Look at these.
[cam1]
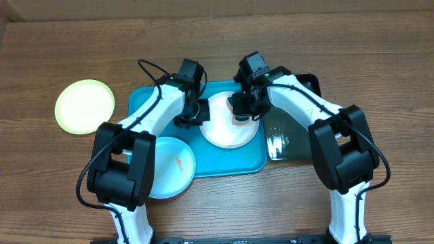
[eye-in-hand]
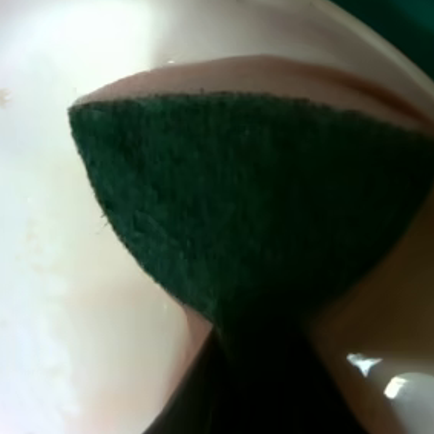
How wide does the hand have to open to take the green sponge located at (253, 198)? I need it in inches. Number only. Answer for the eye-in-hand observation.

2.0

